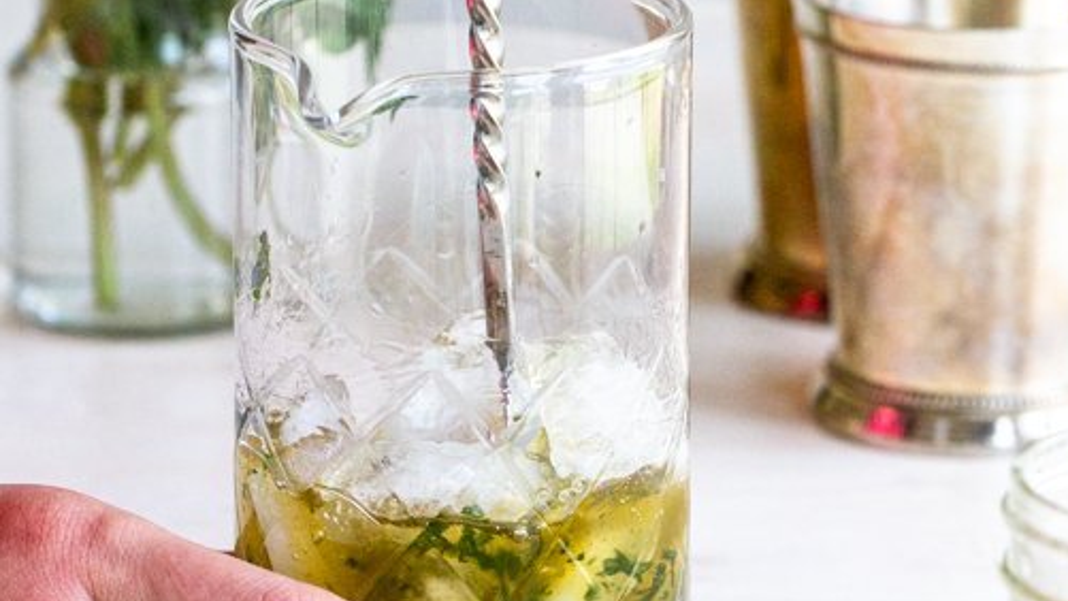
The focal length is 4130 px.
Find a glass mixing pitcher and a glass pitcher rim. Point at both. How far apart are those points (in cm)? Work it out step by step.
Glass mixing pitcher: at (418, 356), depth ≈ 80.2 cm
Glass pitcher rim: at (465, 73), depth ≈ 78.6 cm
Difference across the image ≈ 5.5 cm
Depth difference = 80.2 - 78.6 = 1.6 cm
Total distance = √(difference across the image² + depth difference²) = √(5.5² + 1.6²) = 5.7 cm
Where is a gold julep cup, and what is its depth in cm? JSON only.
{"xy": [971, 180], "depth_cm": 102.1}
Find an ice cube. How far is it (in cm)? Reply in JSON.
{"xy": [600, 412], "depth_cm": 80.3}
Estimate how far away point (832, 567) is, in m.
0.95
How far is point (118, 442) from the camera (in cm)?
102.2
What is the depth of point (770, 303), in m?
1.15
